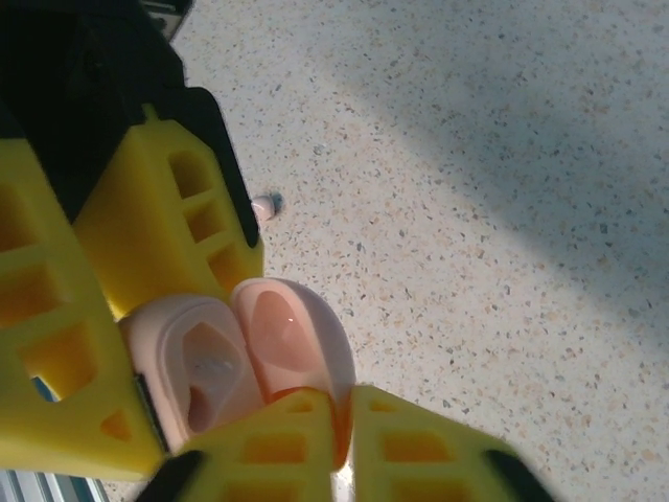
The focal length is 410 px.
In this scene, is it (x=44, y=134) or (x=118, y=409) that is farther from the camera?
(x=44, y=134)

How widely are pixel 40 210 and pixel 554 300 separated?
202mm

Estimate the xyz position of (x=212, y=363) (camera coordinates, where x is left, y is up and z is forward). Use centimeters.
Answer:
(2.5, -2.2, 8.4)

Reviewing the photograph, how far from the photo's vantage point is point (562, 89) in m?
0.210

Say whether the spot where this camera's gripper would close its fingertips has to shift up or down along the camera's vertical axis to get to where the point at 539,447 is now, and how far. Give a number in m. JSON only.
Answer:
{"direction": "down", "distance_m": 0.054}

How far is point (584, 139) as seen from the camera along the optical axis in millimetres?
202

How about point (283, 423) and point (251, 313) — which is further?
point (251, 313)

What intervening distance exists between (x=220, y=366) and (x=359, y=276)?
159 mm

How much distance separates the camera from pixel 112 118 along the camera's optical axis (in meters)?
0.085

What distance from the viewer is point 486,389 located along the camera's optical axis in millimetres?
200

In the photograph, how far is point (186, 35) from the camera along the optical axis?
345 mm

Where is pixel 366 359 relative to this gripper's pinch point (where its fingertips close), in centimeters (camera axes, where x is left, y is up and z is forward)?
(-1.6, -2.3, 13.5)

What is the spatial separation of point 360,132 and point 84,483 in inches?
12.41

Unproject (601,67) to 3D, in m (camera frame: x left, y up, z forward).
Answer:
(-0.134, 0.095, 0.204)

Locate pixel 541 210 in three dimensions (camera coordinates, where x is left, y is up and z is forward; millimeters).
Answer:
(-103, 22, 204)

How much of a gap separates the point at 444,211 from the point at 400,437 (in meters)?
0.171

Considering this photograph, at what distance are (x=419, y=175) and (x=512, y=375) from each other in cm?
11.7

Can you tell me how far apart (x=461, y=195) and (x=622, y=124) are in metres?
0.081

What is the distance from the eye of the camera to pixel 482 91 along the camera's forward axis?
228mm

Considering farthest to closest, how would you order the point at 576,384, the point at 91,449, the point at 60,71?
1. the point at 576,384
2. the point at 60,71
3. the point at 91,449

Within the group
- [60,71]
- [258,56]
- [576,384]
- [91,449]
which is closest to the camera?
[91,449]

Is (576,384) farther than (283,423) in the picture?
Yes

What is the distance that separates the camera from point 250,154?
29.1cm

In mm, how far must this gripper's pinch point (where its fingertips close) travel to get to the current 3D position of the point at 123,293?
61

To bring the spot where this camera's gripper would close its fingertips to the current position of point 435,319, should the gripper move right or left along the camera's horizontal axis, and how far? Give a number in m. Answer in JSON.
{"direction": "right", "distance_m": 0.051}

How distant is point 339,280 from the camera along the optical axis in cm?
24.4

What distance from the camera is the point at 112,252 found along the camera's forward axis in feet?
0.324
